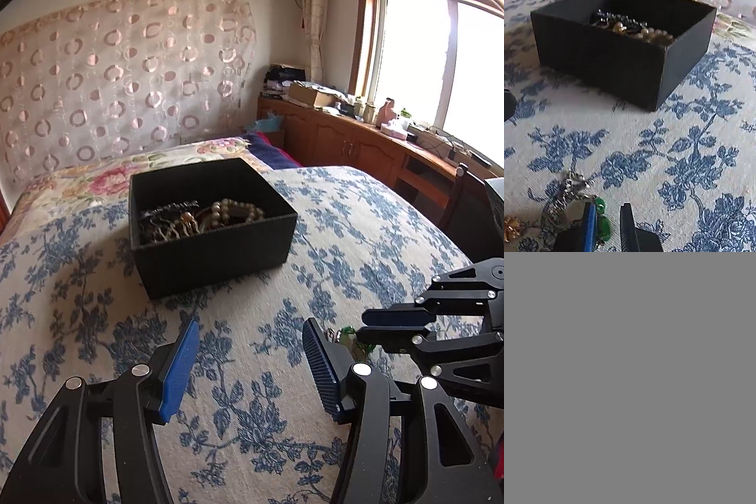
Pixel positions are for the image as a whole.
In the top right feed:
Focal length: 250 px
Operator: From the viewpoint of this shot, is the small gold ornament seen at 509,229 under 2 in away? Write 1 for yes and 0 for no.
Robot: 0
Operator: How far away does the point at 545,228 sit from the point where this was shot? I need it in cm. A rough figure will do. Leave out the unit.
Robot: 12
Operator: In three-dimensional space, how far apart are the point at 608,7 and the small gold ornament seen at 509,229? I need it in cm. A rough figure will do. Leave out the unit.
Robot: 26
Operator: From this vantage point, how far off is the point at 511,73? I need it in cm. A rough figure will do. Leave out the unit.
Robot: 22
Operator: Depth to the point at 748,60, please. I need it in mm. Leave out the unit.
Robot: 267
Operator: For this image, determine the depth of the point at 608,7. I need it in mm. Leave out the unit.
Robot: 275
